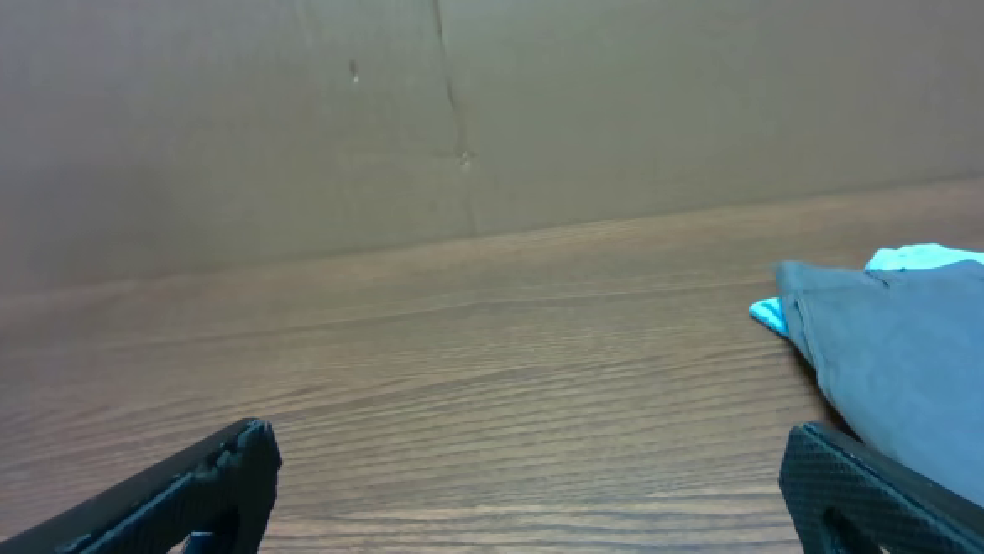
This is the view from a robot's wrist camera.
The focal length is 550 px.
**how much left or right till im lined up with the grey garment at (x=934, y=344)
Give it in m.**
0.232 m right

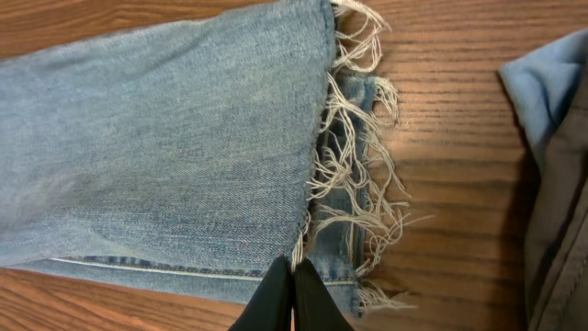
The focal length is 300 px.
**how much left or right till im lined up with the denim at (x=160, y=115)
Give it in m.**
0.082 m left

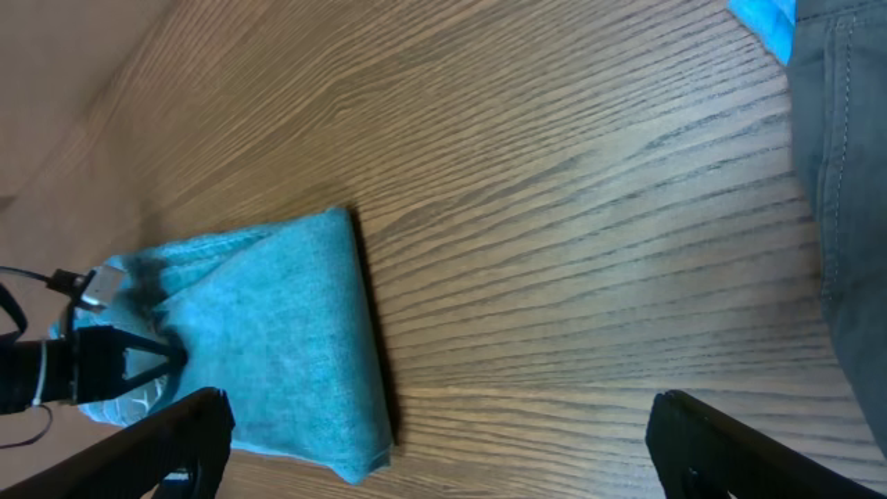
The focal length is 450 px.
**how much left or right till im lined up with the grey garment at (x=839, y=56)
Give it in m.**
0.125 m right

